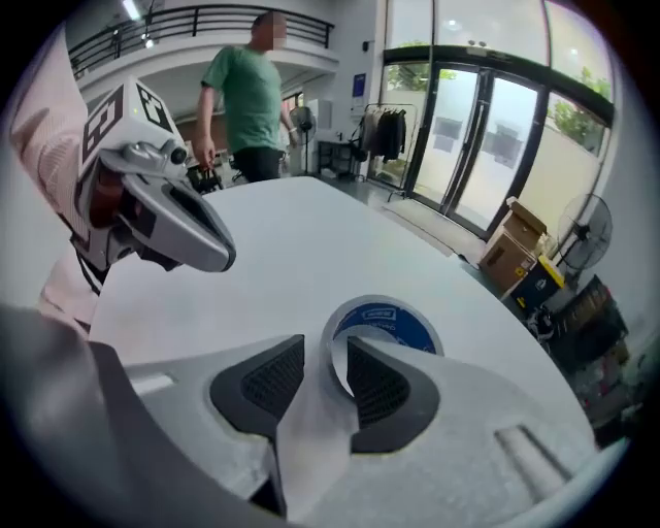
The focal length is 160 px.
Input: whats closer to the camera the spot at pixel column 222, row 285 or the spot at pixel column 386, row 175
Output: The spot at pixel column 222, row 285.
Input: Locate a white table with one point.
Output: column 309, row 237
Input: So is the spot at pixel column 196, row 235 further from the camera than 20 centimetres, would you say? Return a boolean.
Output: False
